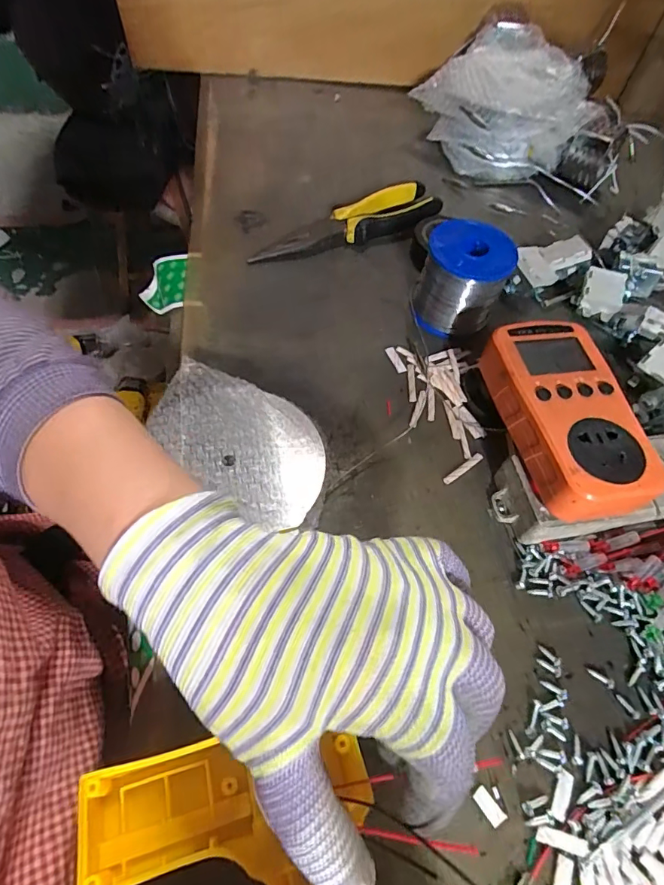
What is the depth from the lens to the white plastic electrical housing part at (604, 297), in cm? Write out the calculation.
Opposite edges: (615, 271), (603, 322)
Actual size parallel to the image plane ≈ 4.4 cm
Size in the image = √((615 - 603)² + (322 - 271)²) = 52 px
Focal length ≈ 460 px
Depth = focal length × actual size / size in the image = 460 × 4.4 / 52 = 38.9 cm
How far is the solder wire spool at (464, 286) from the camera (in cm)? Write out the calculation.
Opposite edges: (481, 221), (448, 339)
Actual size parallel to the image plane ≈ 9.7 cm
Size in the image = √((481 - 448)² + (339 - 221)²) = 123 px
Depth = focal length × actual size / size in the image = 460 × 9.7 / 123 = 36.3 cm
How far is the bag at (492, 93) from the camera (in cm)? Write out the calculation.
Opposite edges: (453, 171), (580, 59)
Actual size parallel to the image plane ≈ 18.9 cm
Size in the image = √((580 - 453)² + (171 - 59)²) = 169 px
Depth = focal length × actual size / size in the image = 460 × 18.9 / 169 = 51.4 cm
